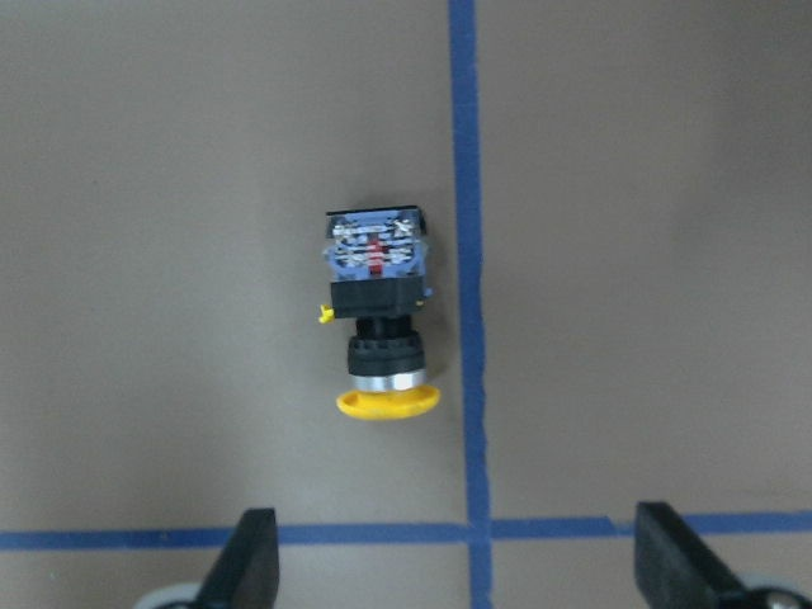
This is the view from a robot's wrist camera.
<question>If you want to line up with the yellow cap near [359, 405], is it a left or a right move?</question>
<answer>Left.</answer>
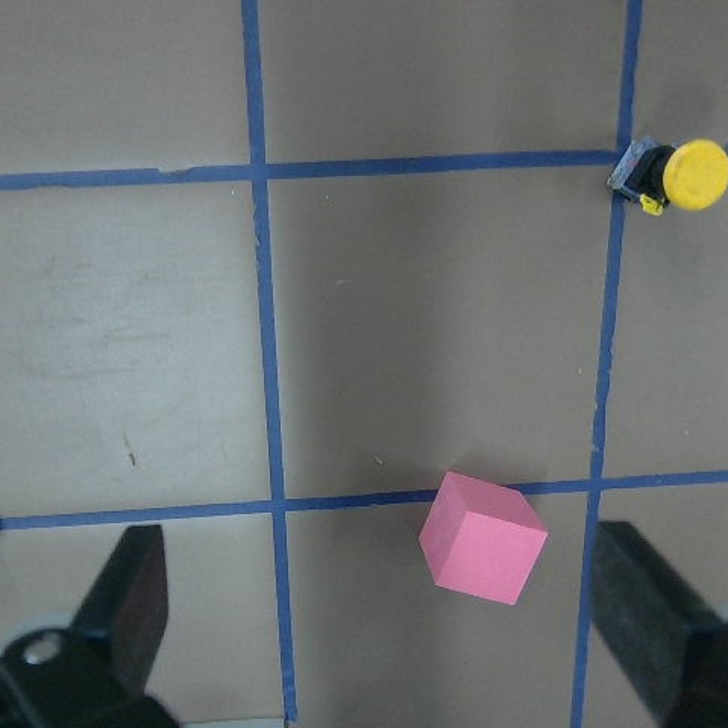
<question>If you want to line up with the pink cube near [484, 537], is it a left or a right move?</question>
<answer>Right.</answer>
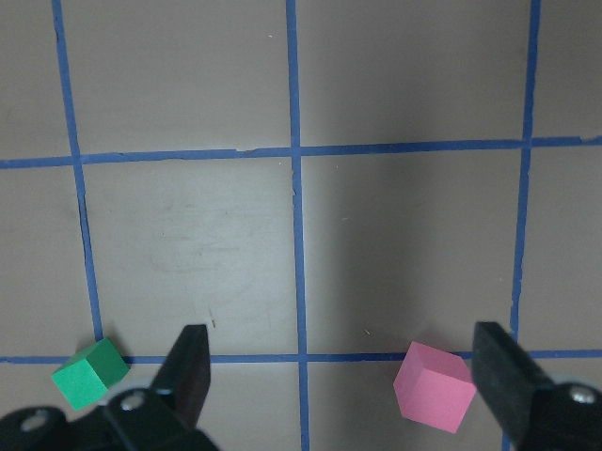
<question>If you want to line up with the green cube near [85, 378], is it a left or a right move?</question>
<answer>Left.</answer>
